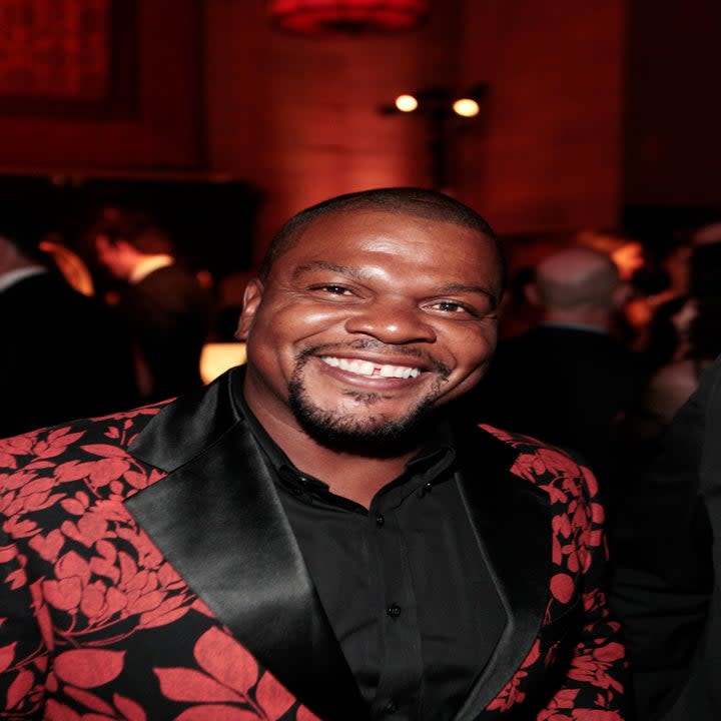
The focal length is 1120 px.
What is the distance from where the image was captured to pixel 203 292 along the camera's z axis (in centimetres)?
475

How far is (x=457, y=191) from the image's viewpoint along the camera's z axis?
9836 millimetres

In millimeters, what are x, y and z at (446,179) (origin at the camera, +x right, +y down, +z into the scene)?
(710, -1499, 9289)

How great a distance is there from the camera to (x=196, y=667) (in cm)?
131

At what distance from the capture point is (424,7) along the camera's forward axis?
646 cm

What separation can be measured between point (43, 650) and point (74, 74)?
805cm

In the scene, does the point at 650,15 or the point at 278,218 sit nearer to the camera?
the point at 650,15

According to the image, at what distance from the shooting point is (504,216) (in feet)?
30.7

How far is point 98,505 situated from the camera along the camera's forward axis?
1362 millimetres

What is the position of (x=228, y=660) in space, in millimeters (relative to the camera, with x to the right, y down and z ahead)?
(-156, 354, 1323)

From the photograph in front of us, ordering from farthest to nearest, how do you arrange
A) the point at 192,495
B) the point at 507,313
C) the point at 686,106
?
the point at 686,106, the point at 507,313, the point at 192,495

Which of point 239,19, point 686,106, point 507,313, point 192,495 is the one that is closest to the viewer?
point 192,495

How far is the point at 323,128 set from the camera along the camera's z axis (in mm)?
9523

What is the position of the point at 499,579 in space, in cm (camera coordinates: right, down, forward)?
(19, 29, 150)

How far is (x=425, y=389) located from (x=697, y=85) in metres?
6.60

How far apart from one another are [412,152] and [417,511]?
836 centimetres

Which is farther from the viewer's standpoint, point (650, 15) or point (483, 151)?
point (483, 151)

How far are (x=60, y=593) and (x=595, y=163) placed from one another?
7.21 meters

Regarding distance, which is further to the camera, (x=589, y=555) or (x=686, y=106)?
(x=686, y=106)

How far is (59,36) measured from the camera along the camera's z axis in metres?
8.52

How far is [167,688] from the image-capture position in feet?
4.29

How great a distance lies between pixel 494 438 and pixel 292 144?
26.3 feet

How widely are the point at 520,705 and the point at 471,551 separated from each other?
0.69 feet
